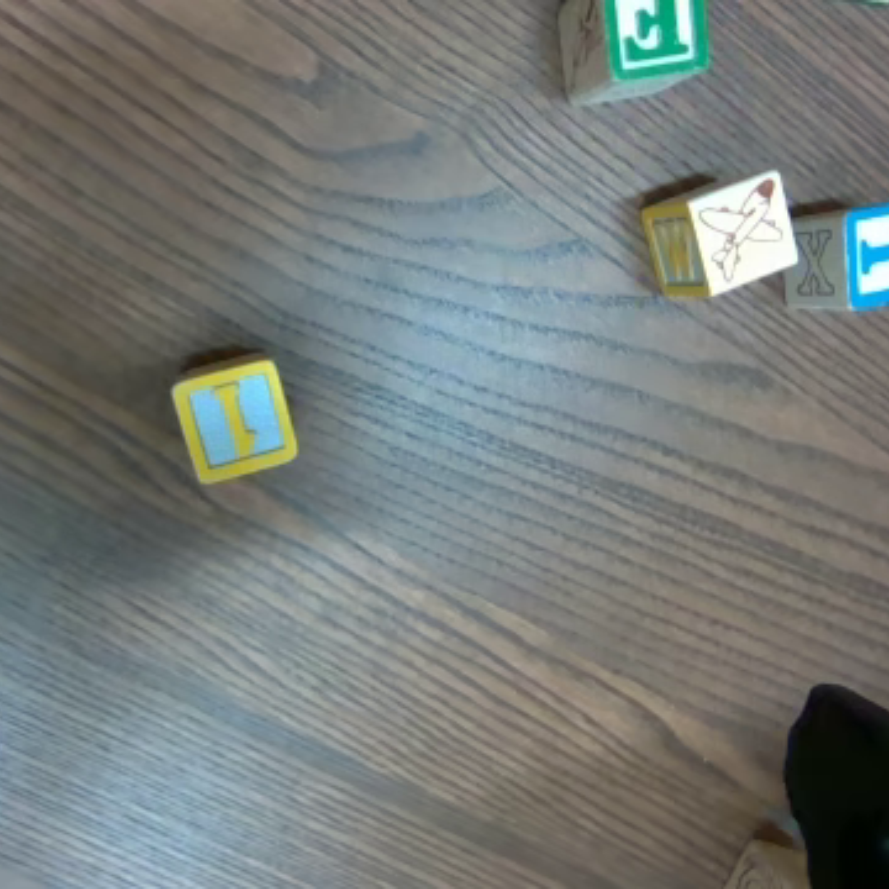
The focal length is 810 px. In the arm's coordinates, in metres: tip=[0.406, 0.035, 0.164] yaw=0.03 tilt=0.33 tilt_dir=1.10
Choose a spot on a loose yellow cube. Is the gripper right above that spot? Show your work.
Loose yellow cube: at (238, 418)
Where the gripper would land: (274, 464)
Error right in the image: about -0.011 m
Error up in the image: about 0.019 m
Image right, in the arm's axes = (cos(yaw), sin(yaw)) = (cos(0.03), sin(0.03)) = (1.000, 0.030)
Image up, in the arm's axes = (-sin(yaw), cos(yaw)) = (-0.030, 1.000)
Move = error right * image right + error up * image up = -0.011 * (1.000, 0.030) + 0.019 * (-0.030, 1.000) = (-0.012, 0.019) m
Target = tip + move = (0.406, 0.035) + (-0.012, 0.019) = (0.394, 0.054) m
Length of the move = sqrt((-0.012)^2 + 0.019^2) = 0.022 m
Lined up (within 0.02 m)? 0.022 >= 0.02, so no
